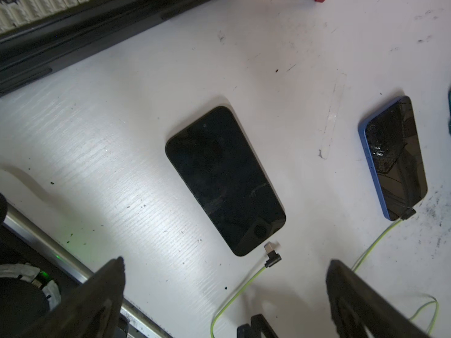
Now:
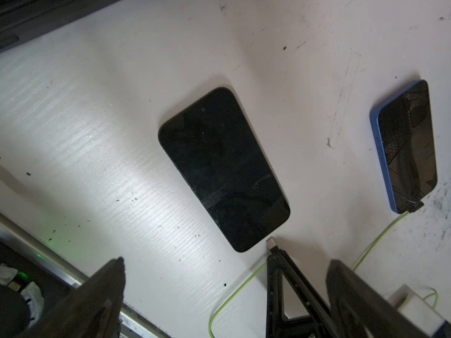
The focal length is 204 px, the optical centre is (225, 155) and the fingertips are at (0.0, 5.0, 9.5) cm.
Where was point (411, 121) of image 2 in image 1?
[404, 131]
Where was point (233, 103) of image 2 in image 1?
[231, 120]
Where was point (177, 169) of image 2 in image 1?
[181, 178]
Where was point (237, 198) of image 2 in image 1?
[236, 206]
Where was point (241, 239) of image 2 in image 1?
[240, 244]
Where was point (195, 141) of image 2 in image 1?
[198, 153]
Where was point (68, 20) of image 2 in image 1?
[92, 53]
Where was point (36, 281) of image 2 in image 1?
[55, 280]
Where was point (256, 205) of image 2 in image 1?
[254, 212]
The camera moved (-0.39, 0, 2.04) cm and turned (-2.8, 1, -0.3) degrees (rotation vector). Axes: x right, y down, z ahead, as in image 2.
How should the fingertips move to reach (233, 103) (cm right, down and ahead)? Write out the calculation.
Same point in image 1: (231, 120)
Lens distortion: small
Corrected for the turn = (231, 120) rotated by (2.8, -1, 0.3) degrees = (228, 110)
Parallax in y = 110 - 103 = 7 px, too small to triangulate
Depth by eye ≈ 17.1 cm
Right of the camera ≈ 0.7 cm
Down from the camera ≈ -4.1 cm
Offset = (right, down, depth) - fingertips = (0.7, -4.1, 17.1) - (0.0, 5.0, 9.5) = (0.7, -9.1, 7.6) cm
Between the fingers? no
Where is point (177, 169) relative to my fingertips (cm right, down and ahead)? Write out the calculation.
Same point in image 1: (181, 178)
Lens distortion: small
Corrected for the turn = (181, 178) rotated by (2.8, -1, 0.3) degrees = (177, 168)
Parallax in y = 168 - 169 = -1 px, too small to triangulate
Depth by eye ≈ 17.4 cm
Right of the camera = (x - centre x) * depth / focal length = (177 - 225) * 17.4 / 204 = -4.1 cm
Down from the camera = (y - centre y) * depth / focal length = (169 - 155) * 17.4 / 204 = 1.2 cm
Offset = (right, down, depth) - fingertips = (-4.1, 1.2, 17.4) - (0.0, 5.0, 9.5) = (-4.1, -3.8, 7.9) cm
Between the fingers? no
